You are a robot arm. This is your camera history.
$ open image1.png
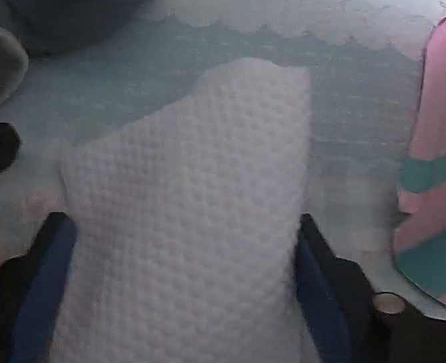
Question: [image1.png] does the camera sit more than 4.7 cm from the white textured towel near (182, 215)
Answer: Yes.

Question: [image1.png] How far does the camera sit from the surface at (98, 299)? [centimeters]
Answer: 10 cm.

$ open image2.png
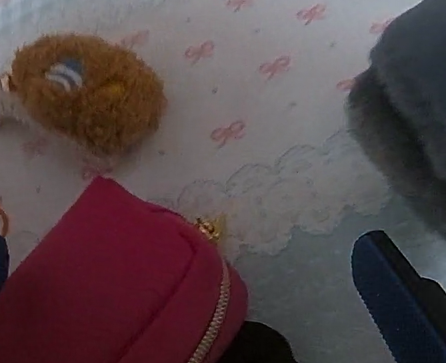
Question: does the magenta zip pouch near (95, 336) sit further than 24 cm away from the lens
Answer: No.

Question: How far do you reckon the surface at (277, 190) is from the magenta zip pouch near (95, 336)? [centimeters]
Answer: 8 cm.

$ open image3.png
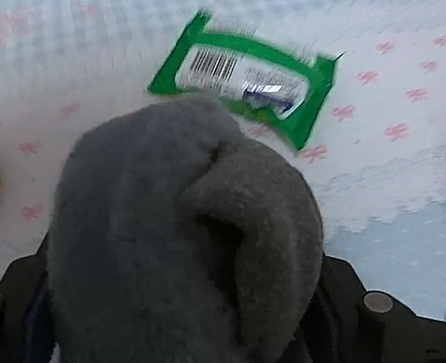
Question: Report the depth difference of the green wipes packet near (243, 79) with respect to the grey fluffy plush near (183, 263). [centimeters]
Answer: 15 cm.

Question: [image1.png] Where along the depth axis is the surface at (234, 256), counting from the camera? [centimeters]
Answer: 10 cm.

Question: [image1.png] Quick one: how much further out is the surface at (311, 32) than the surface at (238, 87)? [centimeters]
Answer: 5 cm.

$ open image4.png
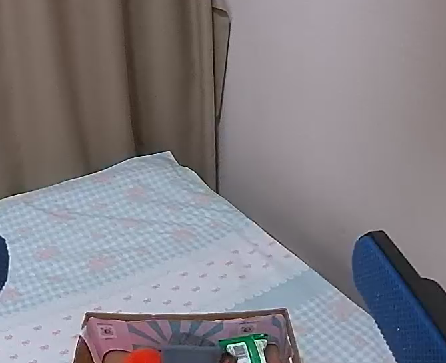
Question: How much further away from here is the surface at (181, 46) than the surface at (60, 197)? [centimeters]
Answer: 16 cm.

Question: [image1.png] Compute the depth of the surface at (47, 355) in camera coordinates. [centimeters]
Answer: 9 cm.

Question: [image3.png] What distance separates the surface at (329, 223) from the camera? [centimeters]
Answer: 22 cm.

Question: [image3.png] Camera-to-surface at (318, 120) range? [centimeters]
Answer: 25 cm.

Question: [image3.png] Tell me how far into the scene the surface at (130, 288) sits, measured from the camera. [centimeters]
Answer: 7 cm.

